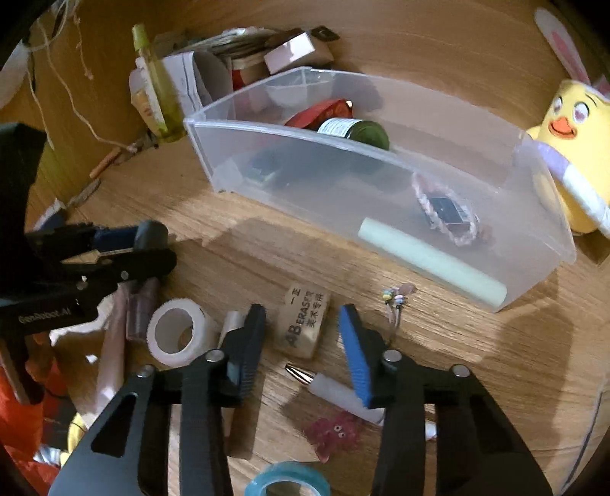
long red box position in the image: Can't see any long red box.
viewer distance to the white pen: 4 inches.
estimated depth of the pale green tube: 5 inches.
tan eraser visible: Yes.
